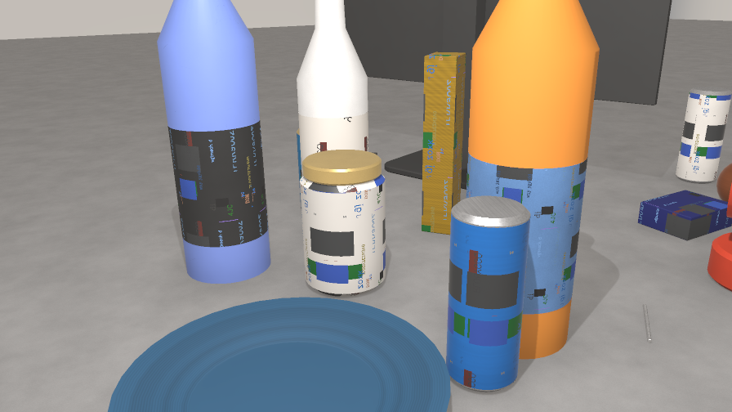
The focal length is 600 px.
Measured from the camera, the jar at pixel <343, 221> is 53.6 cm away.
In the real scene, the box at pixel <685, 214> and the can at pixel <486, 291> are separated by 40.0 cm, point to point.
Along the camera's viewing axis, the box at pixel <685, 214> is 67.9 cm out.
When the spot at <622, 23> and the can at pixel <486, 291> are compared by distance to the camera, the closer is the can at pixel <486, 291>.
The range from the camera to the spot at <725, 143> is 109.2 cm.
